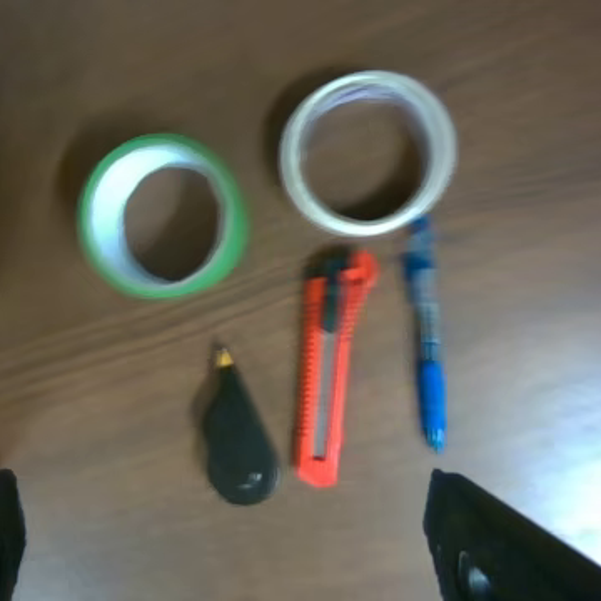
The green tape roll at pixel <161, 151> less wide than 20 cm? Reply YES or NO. YES
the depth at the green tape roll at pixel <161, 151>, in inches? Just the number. 12.0
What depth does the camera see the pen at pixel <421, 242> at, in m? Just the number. 0.324
